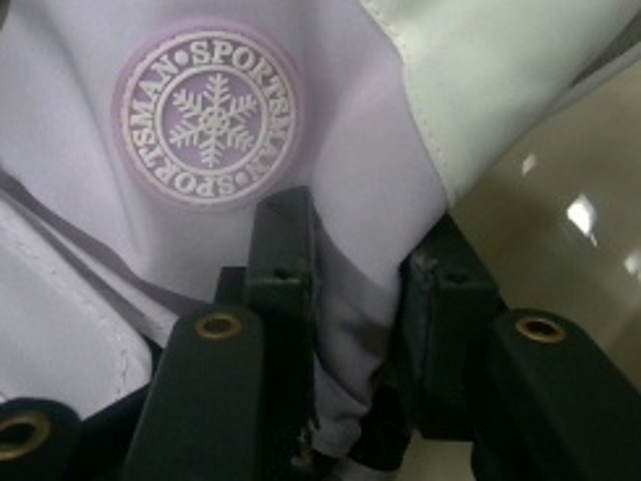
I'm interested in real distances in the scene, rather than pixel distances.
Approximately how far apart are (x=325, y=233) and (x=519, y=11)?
0.044 meters

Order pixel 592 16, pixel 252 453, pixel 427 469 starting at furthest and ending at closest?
pixel 427 469 → pixel 592 16 → pixel 252 453

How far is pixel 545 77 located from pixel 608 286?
0.106m

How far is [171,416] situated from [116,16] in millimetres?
60

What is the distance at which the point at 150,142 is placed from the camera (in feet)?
0.288

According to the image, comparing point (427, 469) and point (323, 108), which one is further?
point (427, 469)

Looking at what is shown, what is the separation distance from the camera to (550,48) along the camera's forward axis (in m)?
0.083

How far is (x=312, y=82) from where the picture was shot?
0.089 metres

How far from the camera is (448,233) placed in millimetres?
92

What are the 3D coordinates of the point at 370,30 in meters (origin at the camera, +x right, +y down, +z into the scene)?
(0.007, -0.032, 0.086)

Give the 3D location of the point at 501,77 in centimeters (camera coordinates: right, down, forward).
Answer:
(2.6, -2.4, 8.4)

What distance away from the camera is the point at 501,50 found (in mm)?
83

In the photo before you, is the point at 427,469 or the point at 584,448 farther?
the point at 427,469

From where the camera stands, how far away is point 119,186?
0.091 m

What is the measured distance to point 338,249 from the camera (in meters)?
0.091

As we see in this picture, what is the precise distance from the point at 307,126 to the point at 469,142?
0.025 meters

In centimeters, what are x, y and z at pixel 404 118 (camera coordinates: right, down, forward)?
(1.2, -1.8, 8.6)

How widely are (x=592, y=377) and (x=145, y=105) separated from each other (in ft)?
0.231

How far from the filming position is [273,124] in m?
0.090

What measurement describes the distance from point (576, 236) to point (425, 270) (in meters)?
0.111

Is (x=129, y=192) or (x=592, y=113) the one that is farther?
(x=592, y=113)

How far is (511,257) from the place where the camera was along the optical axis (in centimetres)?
17.8

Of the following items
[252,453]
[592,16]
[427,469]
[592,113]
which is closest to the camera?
[252,453]
